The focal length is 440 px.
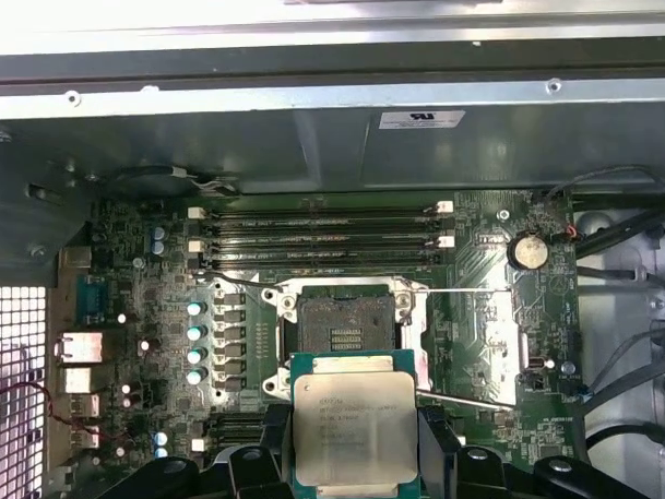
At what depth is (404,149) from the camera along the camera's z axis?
0.647 feet

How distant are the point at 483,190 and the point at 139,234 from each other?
0.714 feet

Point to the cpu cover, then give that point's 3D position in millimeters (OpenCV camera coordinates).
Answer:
[414, 336], at (48, 51, 255)

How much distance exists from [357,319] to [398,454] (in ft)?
0.385

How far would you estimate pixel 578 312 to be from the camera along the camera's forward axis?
265 millimetres

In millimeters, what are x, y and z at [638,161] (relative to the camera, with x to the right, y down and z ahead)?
(155, -45, 220)

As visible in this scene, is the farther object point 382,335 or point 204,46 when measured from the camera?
point 382,335

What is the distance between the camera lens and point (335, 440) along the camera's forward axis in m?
0.150

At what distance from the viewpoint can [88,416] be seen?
24.7 cm

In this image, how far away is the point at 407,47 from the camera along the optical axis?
0.403 feet

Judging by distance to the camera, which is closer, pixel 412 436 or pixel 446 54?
pixel 446 54

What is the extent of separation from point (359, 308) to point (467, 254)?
75mm

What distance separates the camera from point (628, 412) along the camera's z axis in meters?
0.272

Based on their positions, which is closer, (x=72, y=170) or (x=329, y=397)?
(x=329, y=397)

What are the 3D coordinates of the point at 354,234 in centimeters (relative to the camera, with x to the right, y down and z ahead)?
(1.3, -0.9, 26.9)

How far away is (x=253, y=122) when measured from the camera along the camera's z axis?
0.160 metres

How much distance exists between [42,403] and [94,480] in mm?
63

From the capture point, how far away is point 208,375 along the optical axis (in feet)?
0.863
